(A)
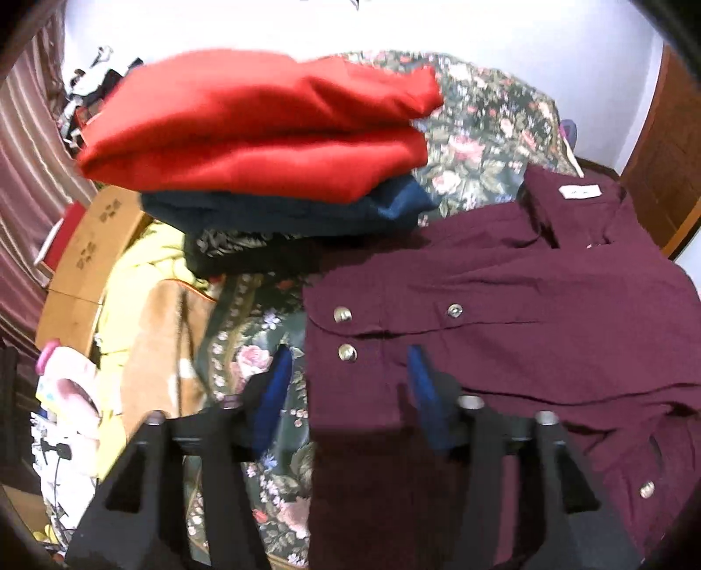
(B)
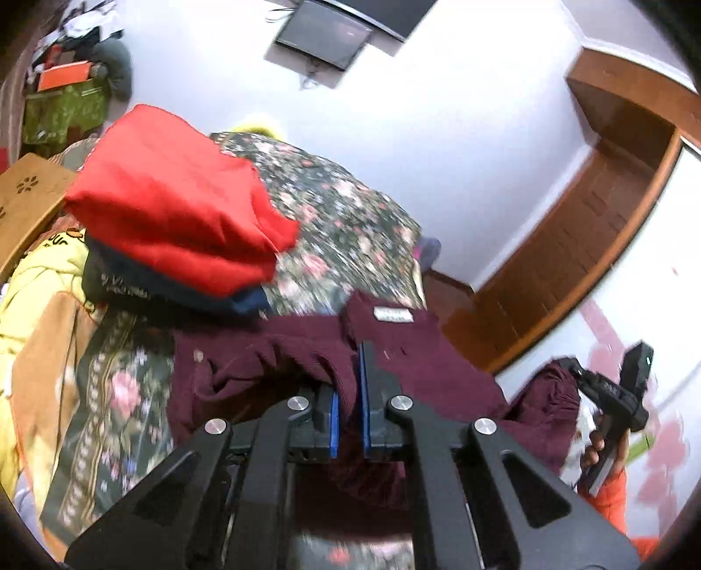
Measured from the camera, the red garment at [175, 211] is 18.5 cm away.
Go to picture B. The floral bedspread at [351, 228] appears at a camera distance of 72.8 cm.
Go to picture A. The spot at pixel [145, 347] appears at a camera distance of 22.9 cm.
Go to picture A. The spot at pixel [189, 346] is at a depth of 25.7 cm.
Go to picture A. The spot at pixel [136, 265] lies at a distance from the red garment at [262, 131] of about 27.3 cm.
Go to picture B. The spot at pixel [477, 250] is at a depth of 206.6 cm.
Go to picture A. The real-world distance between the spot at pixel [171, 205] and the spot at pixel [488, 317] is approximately 24.8 cm.
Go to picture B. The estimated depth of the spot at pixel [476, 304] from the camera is 221.3 cm.
